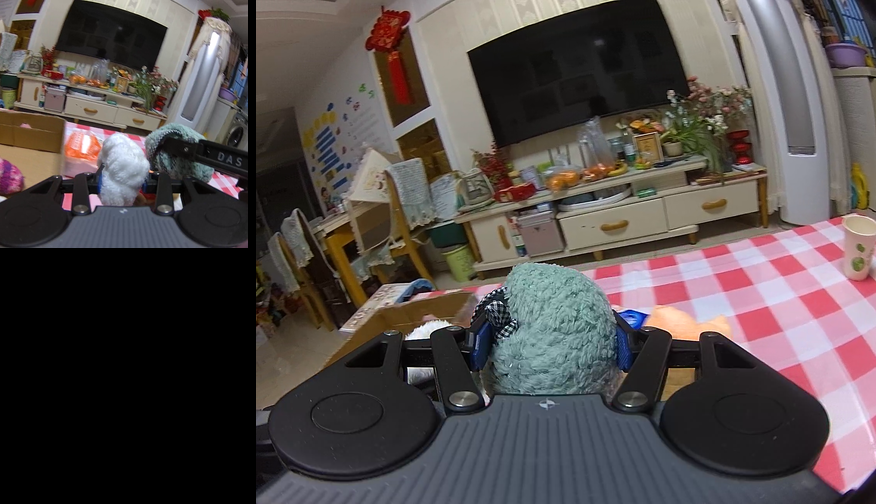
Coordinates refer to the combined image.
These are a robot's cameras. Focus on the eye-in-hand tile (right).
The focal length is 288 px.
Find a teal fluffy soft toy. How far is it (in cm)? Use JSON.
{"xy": [555, 333], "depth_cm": 9.4}
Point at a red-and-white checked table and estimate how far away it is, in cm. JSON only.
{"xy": [760, 295], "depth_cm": 29.0}
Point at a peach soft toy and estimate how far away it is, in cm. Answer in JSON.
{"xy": [679, 322], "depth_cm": 23.2}
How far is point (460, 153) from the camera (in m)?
1.635
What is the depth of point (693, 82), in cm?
117.1
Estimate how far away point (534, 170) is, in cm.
146.6
